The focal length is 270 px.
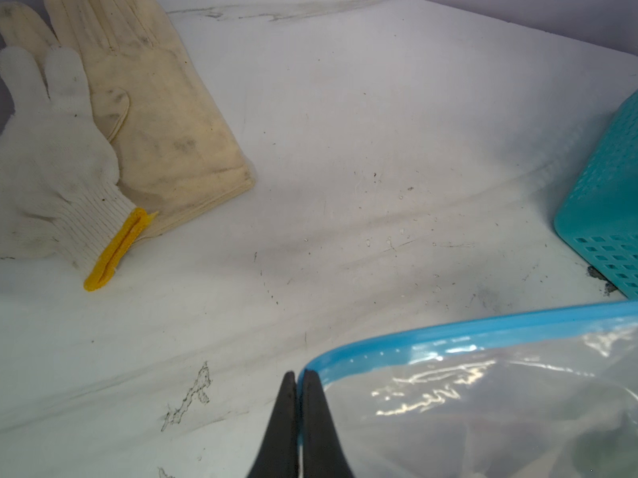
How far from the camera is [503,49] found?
0.317m

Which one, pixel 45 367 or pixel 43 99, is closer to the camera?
pixel 45 367

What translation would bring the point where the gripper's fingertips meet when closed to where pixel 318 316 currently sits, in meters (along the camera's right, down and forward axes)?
(0.006, 0.008, 0.121)

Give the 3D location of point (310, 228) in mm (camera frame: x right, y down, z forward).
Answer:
(-8, -9, 231)

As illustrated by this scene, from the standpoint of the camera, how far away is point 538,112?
30.2 cm

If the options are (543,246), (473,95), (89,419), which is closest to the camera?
(89,419)

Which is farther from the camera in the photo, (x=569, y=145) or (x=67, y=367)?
(x=569, y=145)

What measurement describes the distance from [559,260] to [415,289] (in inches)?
5.71

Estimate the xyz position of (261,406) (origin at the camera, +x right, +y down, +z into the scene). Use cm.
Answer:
(-4.2, 11.3, 19.4)

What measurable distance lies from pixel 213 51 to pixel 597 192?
1.160 feet

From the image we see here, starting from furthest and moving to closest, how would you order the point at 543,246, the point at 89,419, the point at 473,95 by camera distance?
the point at 473,95
the point at 543,246
the point at 89,419

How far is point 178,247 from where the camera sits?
209mm

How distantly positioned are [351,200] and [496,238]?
0.454ft

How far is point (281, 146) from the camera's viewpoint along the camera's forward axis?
24.4cm

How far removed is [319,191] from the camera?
24.0 centimetres

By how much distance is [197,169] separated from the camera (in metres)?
0.220

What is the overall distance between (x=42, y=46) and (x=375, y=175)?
12.25 inches

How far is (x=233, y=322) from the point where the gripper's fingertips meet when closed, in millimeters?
125

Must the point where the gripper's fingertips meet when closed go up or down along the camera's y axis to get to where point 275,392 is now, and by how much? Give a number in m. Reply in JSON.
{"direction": "down", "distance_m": 0.056}

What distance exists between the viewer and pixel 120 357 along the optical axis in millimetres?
185

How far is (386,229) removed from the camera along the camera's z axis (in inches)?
9.56

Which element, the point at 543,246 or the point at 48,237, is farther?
the point at 543,246

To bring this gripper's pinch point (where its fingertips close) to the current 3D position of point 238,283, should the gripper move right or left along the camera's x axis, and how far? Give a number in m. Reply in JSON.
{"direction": "left", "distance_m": 0.058}

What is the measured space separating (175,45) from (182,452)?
1.034 feet

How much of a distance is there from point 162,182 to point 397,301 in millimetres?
215

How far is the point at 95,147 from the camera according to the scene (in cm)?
19.8

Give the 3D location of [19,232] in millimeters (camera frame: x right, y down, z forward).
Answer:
(-218, -4, 182)
